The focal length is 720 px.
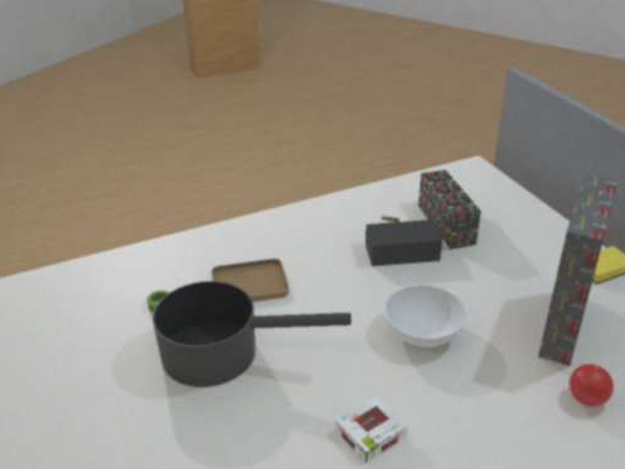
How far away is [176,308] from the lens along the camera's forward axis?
1.29 metres

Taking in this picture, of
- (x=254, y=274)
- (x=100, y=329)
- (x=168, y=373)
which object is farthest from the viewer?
(x=254, y=274)

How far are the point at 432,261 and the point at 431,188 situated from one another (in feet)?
0.58

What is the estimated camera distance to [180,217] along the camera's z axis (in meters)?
2.89

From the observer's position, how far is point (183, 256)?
1.52 m

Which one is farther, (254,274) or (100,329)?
(254,274)

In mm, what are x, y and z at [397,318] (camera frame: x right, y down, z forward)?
(158, 155, 1324)

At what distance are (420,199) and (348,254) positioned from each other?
24.8 centimetres

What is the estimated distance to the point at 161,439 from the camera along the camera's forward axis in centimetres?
112.5

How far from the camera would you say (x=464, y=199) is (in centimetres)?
152.0

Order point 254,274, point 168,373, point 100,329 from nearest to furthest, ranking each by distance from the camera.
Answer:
point 168,373 < point 100,329 < point 254,274

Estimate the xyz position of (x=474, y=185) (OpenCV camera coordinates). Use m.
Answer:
(0.396, -0.121, 1.743)

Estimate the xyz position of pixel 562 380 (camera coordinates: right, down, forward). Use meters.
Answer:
(0.425, 0.248, 1.209)

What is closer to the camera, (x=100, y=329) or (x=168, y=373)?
(x=168, y=373)

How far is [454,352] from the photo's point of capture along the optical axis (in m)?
1.27

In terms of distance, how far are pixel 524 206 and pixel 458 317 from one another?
48.1 cm

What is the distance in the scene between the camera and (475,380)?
3.980ft

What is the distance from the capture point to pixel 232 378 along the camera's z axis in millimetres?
1221

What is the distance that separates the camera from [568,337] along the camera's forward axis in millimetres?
1204

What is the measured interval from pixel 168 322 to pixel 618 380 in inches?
30.87

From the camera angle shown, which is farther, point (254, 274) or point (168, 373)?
point (254, 274)

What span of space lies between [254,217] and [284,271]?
234mm

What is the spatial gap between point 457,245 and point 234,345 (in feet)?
1.88
